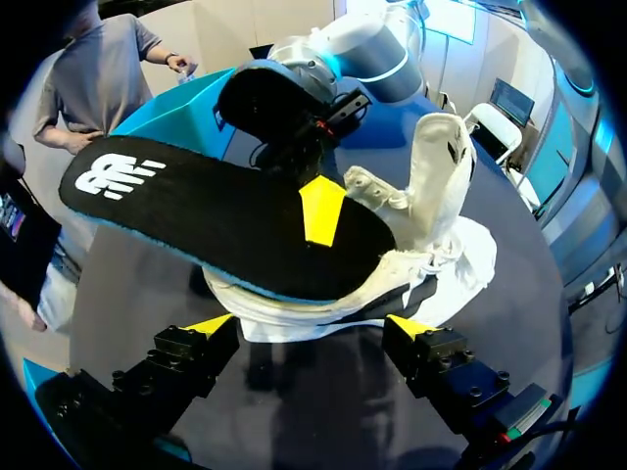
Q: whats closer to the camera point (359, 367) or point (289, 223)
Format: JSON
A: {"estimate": "point (289, 223)"}
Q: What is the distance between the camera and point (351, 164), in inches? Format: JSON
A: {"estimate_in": 12.5}
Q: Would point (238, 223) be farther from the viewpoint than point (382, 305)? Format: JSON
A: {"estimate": false}
